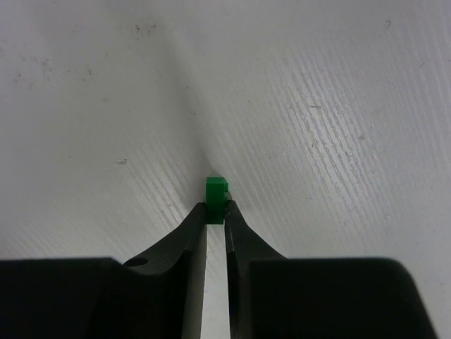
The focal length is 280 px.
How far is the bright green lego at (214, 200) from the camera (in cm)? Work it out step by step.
Actual size ≈ 1.1 cm
Edges: (206, 200), (227, 201)
Size in the image = √((227 − 206)² + (201 − 200)²) = 21 px
Distance = focal length × actual size / size in the image = 280 × 1.1 / 21 = 14.7 cm
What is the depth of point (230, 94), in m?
0.132
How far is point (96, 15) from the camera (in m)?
0.121
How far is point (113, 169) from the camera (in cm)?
14.5
